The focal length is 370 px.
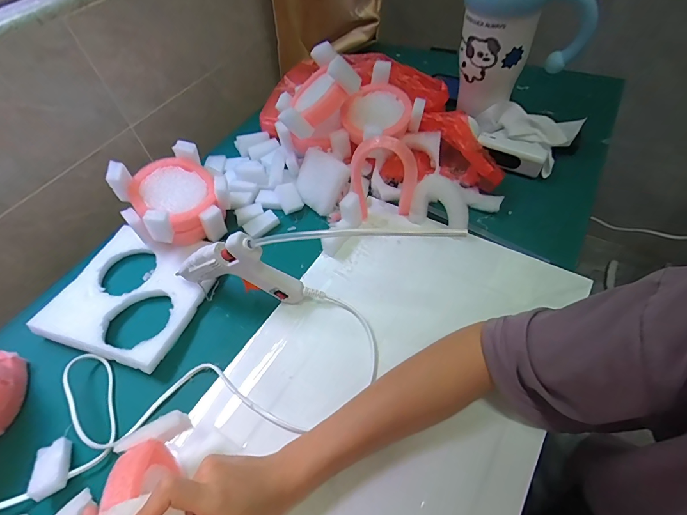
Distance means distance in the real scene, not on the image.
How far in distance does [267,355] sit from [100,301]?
228 mm

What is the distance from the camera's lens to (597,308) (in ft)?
0.87

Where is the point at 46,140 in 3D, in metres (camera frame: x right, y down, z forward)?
(-0.438, -0.172, 0.540)

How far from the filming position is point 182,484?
0.24m

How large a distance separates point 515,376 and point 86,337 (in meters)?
0.45

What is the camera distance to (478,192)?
1.702 feet

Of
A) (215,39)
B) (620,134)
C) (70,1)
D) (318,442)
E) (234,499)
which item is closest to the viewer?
(234,499)

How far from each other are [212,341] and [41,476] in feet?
0.61

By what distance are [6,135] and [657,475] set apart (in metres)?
0.79

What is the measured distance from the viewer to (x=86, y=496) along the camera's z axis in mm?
323

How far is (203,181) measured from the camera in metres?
0.49

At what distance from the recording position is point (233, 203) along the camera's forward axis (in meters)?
0.54

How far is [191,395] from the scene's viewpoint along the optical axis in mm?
385

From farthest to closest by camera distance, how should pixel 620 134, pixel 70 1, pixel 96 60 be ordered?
1. pixel 620 134
2. pixel 96 60
3. pixel 70 1

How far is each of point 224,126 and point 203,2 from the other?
0.711 feet

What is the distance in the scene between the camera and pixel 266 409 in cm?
36.7

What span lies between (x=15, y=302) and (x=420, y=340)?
628 millimetres

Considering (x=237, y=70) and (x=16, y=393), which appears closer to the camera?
(x=16, y=393)

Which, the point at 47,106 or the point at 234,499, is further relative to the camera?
the point at 47,106

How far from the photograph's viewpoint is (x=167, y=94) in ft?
2.20

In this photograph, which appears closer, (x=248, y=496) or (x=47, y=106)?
(x=248, y=496)

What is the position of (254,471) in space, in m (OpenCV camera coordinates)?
(-0.070, 0.167, 0.285)

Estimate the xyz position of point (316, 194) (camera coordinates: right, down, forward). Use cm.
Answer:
(-3.9, -9.0, 52.2)
